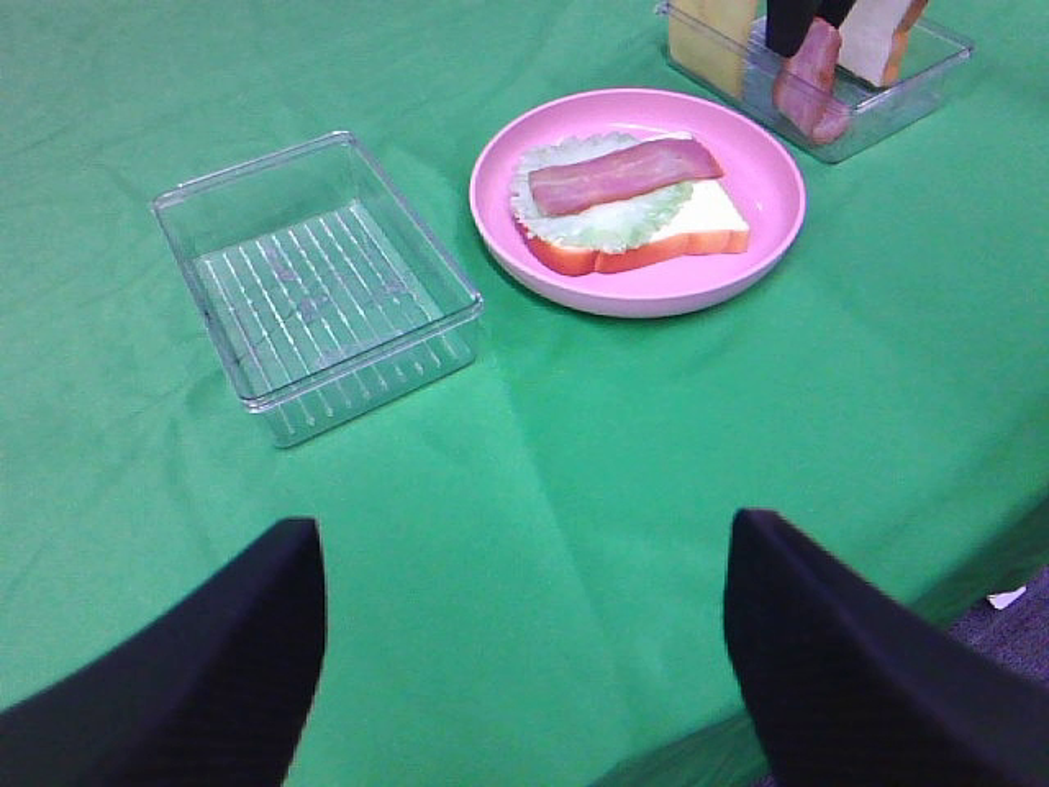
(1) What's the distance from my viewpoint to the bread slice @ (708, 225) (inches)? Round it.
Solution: 20in
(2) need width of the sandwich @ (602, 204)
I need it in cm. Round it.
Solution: 14cm
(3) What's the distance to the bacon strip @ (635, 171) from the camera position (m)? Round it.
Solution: 0.52m
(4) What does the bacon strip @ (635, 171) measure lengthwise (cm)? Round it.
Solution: 13cm
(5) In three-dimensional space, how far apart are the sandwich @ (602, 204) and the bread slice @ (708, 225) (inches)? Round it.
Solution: 3in
